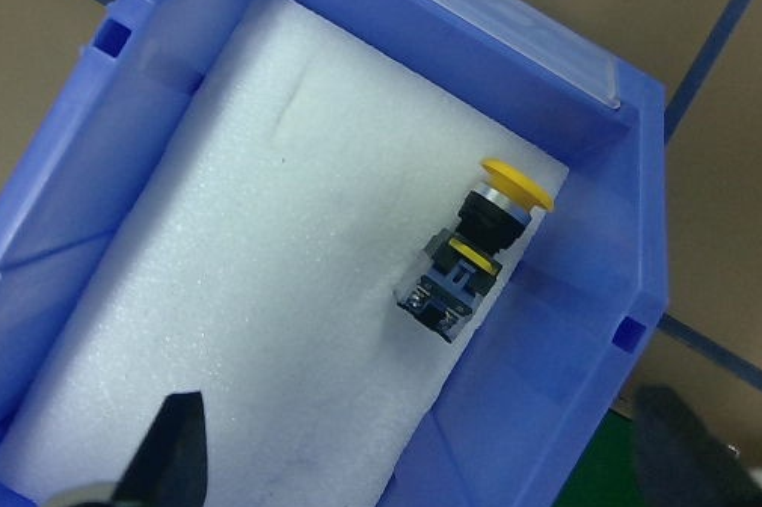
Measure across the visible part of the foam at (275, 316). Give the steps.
True size ~ 16.7 cm
Opposite edges: (121, 227), (430, 405)
Size in the image = sqrt((430 - 121)**2 + (405 - 227)**2) = 357 px
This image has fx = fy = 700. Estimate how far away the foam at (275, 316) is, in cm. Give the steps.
Distance = focal length * true size / size in the image = 700 * 16.7 / 357 = 32.7 cm
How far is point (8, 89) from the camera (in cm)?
34.7
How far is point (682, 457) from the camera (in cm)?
12.1
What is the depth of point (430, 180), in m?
0.333
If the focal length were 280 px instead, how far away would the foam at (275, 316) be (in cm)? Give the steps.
Distance = focal length * true size / size in the image = 280 * 16.7 / 357 = 13.1 cm
